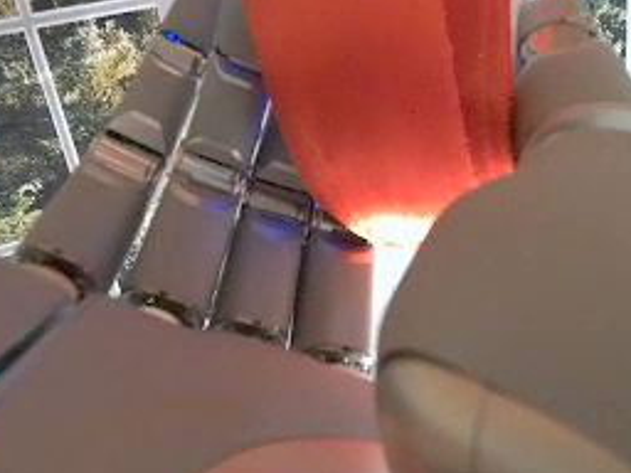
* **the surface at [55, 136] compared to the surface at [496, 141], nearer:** the surface at [496, 141]
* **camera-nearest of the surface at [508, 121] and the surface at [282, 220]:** the surface at [508, 121]
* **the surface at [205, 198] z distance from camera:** 10.6 centimeters
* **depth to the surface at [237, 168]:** 10.9 centimeters
